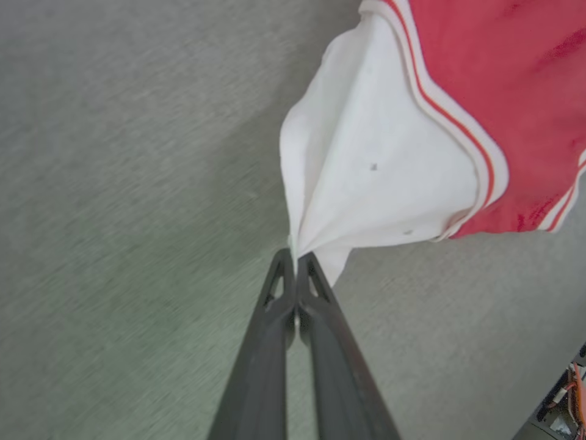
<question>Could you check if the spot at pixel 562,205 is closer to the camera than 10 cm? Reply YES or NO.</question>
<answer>NO</answer>
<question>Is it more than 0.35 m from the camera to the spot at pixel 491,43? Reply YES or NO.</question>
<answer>NO</answer>
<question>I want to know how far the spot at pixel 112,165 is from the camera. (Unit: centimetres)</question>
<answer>approximately 14.6 cm</answer>
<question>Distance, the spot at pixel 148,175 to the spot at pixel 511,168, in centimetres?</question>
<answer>approximately 21.5 cm</answer>
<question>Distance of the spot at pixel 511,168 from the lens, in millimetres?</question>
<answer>approximately 186 mm</answer>
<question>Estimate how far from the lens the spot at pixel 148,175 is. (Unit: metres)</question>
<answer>approximately 0.149 m</answer>
